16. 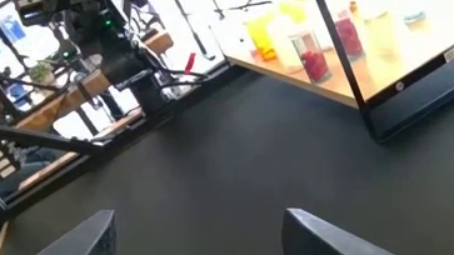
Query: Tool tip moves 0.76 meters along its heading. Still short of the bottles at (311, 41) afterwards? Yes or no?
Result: no
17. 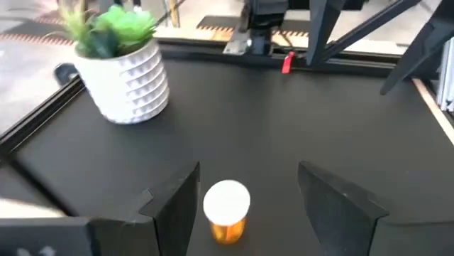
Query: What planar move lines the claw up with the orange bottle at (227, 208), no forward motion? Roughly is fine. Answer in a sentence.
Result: Move the gripper 0.01 meters left and 0.09 meters down.
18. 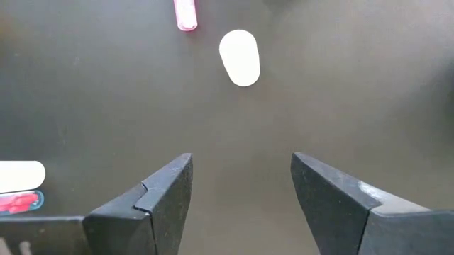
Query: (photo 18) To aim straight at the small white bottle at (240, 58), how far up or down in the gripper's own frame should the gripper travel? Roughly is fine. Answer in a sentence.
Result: You need 0.04 meters up.
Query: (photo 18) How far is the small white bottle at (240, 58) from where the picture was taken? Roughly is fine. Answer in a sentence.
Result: The small white bottle at (240, 58) sits about 0.19 meters away.
